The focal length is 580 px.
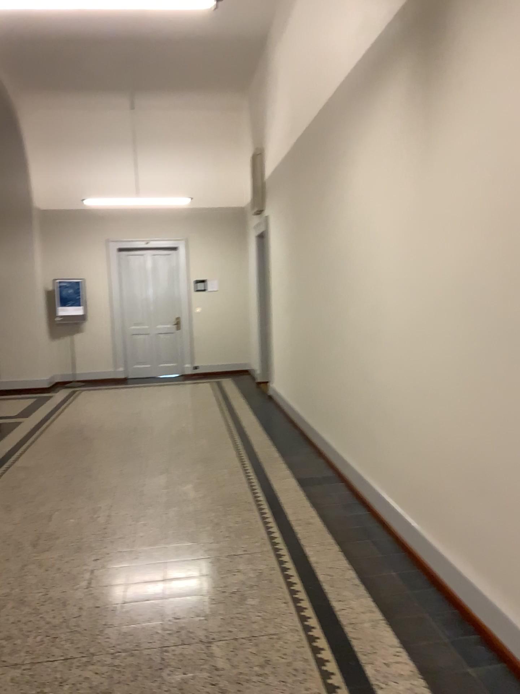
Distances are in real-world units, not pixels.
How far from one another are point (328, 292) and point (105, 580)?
9.60 ft

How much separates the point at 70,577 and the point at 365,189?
9.68ft

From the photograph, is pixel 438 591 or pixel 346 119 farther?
pixel 346 119

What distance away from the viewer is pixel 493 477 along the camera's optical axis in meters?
2.39

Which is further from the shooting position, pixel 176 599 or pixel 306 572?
pixel 306 572

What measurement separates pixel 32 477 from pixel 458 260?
3.84m

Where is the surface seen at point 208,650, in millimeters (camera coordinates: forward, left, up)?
(2438, 212, -1313)

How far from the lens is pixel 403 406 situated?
131 inches

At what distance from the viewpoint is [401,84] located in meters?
3.17

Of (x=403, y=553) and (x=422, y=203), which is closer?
(x=422, y=203)

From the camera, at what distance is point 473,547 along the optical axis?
8.44 ft

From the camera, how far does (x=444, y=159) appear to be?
2.70 metres

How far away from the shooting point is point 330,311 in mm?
4910

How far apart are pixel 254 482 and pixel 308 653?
212 centimetres

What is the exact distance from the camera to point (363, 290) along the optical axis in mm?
4012

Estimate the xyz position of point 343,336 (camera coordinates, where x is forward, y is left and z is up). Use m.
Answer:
(4.52, -0.67, 0.03)

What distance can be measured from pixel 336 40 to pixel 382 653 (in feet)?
13.0

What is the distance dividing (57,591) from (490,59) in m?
3.16

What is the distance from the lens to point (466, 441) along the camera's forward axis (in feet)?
8.57

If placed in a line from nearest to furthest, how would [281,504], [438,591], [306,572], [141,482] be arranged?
[438,591], [306,572], [281,504], [141,482]

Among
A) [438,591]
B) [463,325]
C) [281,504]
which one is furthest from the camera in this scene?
[281,504]

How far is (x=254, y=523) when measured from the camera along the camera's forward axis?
3.73 metres

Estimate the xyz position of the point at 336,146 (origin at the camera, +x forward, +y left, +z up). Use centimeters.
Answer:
(453, -60, 151)
